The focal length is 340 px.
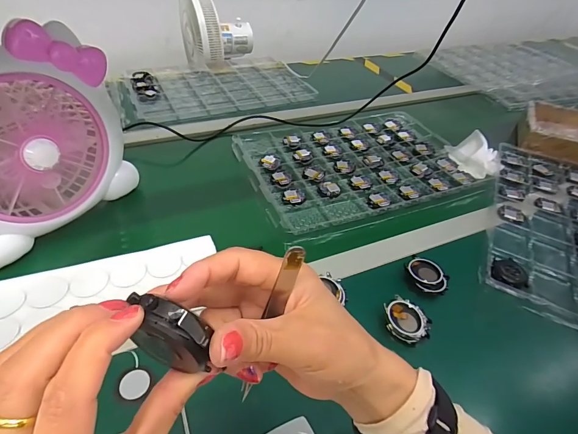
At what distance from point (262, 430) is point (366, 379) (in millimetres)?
209

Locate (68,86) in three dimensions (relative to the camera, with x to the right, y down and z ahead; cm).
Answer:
(-28.9, -17.1, 45.2)

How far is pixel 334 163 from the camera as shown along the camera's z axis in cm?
68.5

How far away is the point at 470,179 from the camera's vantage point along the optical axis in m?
0.662

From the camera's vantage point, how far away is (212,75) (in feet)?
3.096

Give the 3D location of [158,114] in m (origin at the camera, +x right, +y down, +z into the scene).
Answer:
(-0.290, -0.227, 0.763)

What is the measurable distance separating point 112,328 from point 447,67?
113.5 centimetres

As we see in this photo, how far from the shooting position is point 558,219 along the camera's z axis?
0.607 m

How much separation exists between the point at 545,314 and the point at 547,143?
1.468 feet

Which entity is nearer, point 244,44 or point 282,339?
point 282,339

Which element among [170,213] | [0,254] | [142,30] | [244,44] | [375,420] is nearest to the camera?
[375,420]

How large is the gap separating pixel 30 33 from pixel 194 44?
2.575 feet

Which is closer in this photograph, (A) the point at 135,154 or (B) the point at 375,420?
(B) the point at 375,420

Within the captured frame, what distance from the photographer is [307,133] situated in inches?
29.93

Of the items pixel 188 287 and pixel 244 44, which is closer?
pixel 188 287

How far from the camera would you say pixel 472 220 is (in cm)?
58.7

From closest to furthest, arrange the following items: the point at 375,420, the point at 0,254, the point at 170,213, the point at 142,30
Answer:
the point at 375,420
the point at 0,254
the point at 170,213
the point at 142,30

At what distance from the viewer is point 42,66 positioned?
420 millimetres

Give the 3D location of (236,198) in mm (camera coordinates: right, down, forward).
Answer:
(-102, -36, 664)

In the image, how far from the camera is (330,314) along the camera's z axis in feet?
0.614

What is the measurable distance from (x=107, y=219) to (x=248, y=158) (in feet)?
0.881

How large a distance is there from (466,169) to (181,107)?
63.8cm

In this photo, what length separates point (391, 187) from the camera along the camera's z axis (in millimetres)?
636
